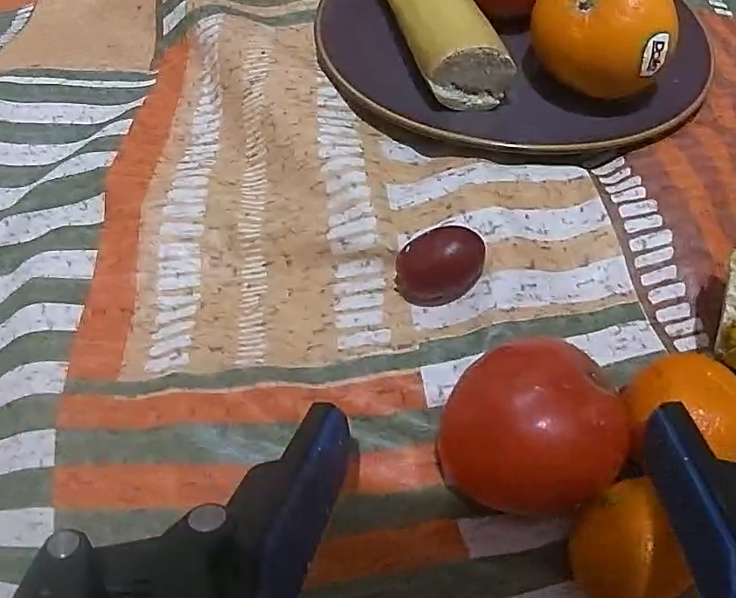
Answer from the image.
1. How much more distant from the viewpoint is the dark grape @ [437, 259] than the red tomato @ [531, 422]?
The gap is 5 cm.
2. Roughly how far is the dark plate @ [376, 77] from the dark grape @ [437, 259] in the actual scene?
~10 cm
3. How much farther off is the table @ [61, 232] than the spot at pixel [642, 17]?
The gap is 3 cm.
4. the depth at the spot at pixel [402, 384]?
Close to 16 cm.
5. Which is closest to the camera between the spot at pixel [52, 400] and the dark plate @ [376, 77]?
The spot at pixel [52, 400], it seems.
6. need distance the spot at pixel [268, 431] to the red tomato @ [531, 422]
About 8 cm, straight-line.
